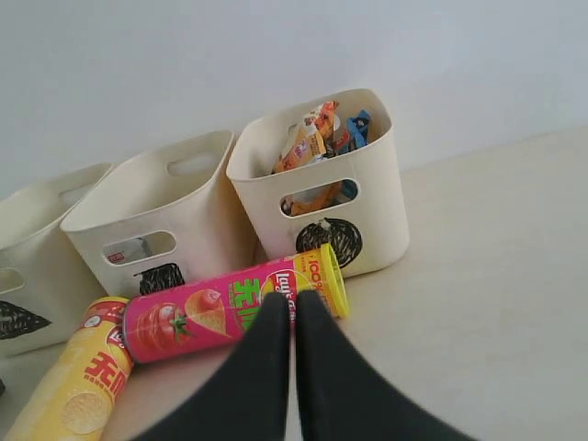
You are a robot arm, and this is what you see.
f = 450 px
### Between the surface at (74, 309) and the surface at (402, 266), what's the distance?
37.4 centimetres

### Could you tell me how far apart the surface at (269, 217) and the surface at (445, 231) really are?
20.3 centimetres

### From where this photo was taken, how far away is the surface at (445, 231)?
51.0 centimetres

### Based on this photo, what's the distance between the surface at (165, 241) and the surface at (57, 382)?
16.2 centimetres

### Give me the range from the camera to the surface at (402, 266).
47.9 centimetres

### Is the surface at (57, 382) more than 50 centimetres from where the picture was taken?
no

